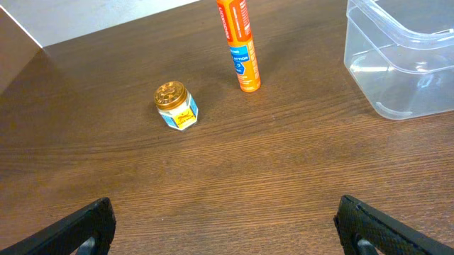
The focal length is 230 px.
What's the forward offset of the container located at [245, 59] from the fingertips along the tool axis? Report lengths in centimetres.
20.4 centimetres
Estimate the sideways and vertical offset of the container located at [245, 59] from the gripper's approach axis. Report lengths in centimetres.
2.0 centimetres right; 2.7 centimetres up
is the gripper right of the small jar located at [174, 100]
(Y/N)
Y
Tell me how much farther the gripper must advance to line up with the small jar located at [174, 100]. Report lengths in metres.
0.178 metres
